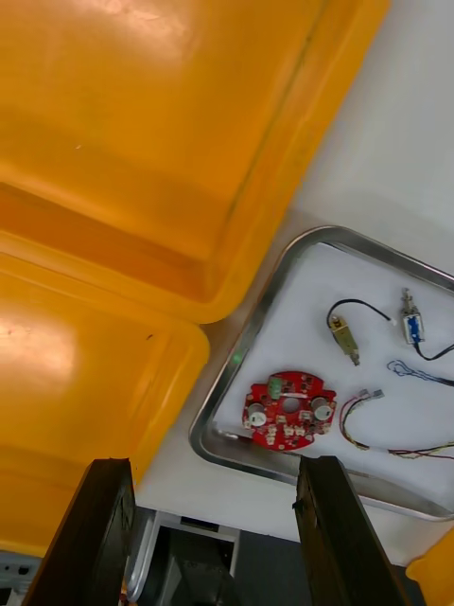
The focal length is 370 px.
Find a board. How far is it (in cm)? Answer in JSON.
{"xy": [288, 423], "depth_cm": 37.2}
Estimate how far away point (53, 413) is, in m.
0.368
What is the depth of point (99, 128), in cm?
26.1
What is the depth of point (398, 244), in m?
0.312
